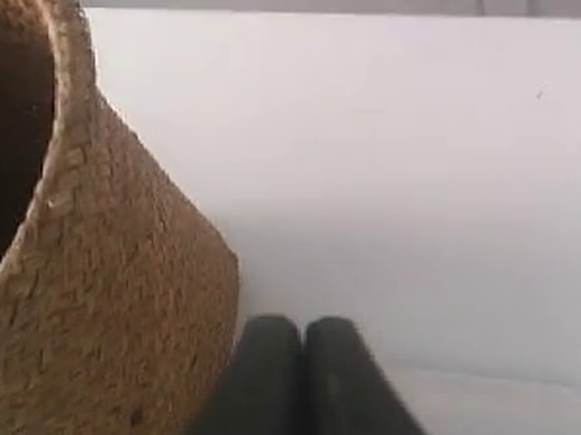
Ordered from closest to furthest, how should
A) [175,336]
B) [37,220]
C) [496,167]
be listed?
[37,220] → [175,336] → [496,167]

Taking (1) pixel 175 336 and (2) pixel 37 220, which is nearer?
(2) pixel 37 220

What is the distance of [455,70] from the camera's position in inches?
21.67

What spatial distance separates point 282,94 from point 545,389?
0.754 ft

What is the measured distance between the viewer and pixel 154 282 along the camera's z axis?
1.289 feet

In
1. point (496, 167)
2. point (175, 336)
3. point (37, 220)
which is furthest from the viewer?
point (496, 167)

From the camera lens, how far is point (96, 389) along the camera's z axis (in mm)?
366

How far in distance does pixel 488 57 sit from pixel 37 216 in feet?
1.109

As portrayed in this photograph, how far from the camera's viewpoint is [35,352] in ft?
1.038

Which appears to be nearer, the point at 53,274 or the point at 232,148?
the point at 53,274

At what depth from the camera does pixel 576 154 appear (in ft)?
1.671

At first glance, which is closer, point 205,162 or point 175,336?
point 175,336

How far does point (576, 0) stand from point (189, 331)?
2.755ft

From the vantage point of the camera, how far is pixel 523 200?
504 mm

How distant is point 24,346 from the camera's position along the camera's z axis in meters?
0.307

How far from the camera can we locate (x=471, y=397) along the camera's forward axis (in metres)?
0.464

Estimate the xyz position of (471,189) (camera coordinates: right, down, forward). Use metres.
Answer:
(0.097, -0.015, 0.514)

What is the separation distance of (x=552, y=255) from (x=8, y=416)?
28.3cm

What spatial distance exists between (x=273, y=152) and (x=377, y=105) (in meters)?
0.067

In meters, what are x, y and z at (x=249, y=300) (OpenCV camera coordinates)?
(-0.022, 0.044, 0.519)

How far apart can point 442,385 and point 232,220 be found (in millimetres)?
151

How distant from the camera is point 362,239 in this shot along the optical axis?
517 mm

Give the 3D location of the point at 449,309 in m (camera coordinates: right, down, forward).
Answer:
(0.080, 0.046, 0.486)
